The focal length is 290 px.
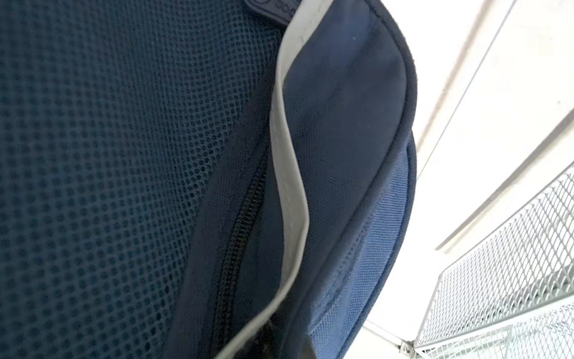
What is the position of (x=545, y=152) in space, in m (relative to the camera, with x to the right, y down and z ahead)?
(0.210, -0.020, 0.239)

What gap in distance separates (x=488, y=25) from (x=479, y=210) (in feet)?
0.62

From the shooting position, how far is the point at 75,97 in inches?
2.52

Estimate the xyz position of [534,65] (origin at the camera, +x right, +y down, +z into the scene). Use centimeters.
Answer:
(16.6, -7.1, 19.9)

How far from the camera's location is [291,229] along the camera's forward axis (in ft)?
0.29

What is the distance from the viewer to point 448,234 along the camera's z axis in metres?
0.36

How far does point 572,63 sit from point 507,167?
9.7cm

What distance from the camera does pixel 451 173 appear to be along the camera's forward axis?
29.5 cm

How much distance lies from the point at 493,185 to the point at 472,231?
8.1cm

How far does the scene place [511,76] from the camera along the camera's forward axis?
210 millimetres

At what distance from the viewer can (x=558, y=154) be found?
0.24m

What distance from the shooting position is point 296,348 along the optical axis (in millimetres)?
77

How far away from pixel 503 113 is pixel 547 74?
0.04 m

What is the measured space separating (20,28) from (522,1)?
0.779ft

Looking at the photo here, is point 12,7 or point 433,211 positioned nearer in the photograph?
point 12,7

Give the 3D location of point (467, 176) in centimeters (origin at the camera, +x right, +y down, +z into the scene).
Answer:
(17.9, -0.2, 29.0)

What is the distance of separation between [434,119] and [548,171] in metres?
0.10

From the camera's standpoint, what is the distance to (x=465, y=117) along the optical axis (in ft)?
0.81

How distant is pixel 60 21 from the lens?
0.210 feet
